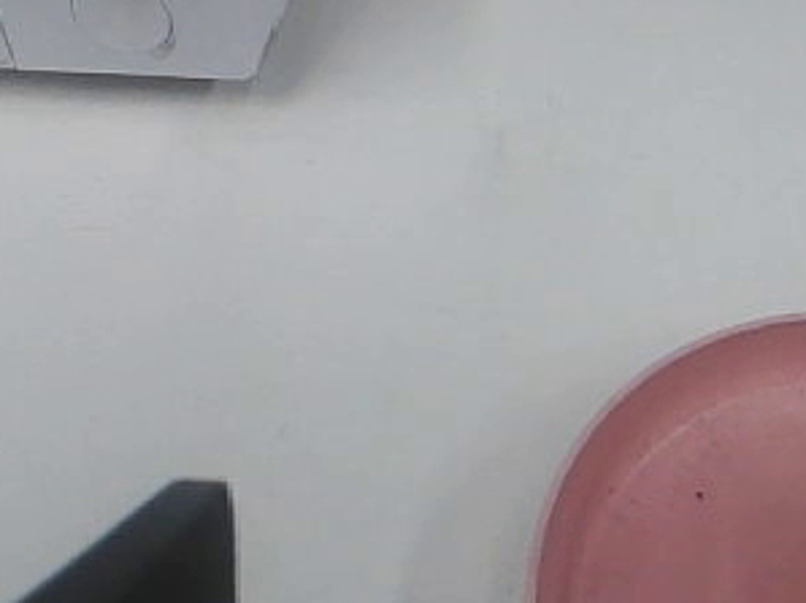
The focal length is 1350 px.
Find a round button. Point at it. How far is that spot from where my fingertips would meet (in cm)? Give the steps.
Where the fingertips would meet: at (589, 582), depth ≈ 12.0 cm
Round button: at (120, 12), depth ≈ 50.3 cm
Ahead = object depth - fingertip depth = 50.3 - 12.0 = 38.3 cm
Right of the fingertips ≈ -17.3 cm
Down from the fingertips ≈ -11.2 cm
Total distance = √(ahead² + right² + down²) = √(38.3² + (-17.3)² + (-11.2)²) = 43.5 cm
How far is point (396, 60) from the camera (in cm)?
55.7
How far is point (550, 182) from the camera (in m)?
0.51
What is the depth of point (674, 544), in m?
0.38
